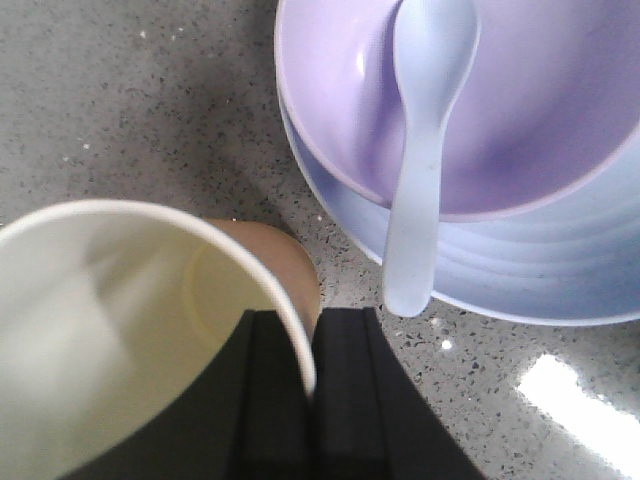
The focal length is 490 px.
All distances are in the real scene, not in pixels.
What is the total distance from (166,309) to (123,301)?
0.063 feet

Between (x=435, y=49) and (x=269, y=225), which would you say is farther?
(x=269, y=225)

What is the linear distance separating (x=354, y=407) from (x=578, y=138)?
5.73 inches

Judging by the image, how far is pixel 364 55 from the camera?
22.9 cm

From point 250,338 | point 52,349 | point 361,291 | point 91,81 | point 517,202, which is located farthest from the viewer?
point 91,81

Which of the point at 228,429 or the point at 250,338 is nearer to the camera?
the point at 228,429

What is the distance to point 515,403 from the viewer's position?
0.755 ft

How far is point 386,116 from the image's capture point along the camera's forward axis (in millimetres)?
222

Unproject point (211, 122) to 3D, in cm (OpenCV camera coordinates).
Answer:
(-5.1, -5.1, 26.2)

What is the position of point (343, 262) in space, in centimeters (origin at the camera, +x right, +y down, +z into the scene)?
(1.8, 2.2, 24.6)

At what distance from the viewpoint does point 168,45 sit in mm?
267

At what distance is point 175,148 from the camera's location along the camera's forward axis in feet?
0.875

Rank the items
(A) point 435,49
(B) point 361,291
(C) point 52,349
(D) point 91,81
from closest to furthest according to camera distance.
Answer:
(C) point 52,349, (A) point 435,49, (B) point 361,291, (D) point 91,81

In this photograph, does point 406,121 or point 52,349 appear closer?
point 52,349

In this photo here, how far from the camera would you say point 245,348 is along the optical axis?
89 millimetres

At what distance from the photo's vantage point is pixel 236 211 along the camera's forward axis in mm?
259

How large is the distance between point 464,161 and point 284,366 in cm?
15.5

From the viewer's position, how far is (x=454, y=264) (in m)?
0.217

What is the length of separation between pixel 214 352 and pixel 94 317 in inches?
1.85

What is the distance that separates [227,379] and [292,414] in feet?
0.039

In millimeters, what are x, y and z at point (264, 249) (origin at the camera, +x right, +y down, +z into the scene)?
(-16, 11, 179)

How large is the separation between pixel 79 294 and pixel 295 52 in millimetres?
126

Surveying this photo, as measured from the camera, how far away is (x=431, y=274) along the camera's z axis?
0.164 metres
